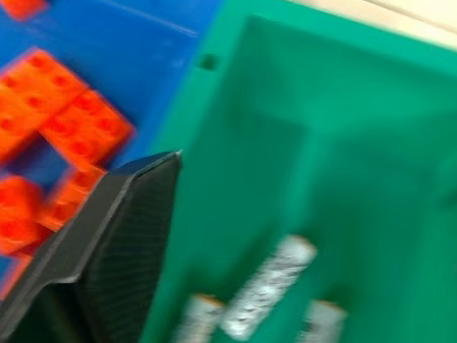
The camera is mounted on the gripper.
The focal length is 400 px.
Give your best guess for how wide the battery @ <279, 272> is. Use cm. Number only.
1.5
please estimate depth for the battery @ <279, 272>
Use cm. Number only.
18.0
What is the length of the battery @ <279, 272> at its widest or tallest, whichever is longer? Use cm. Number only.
5.3
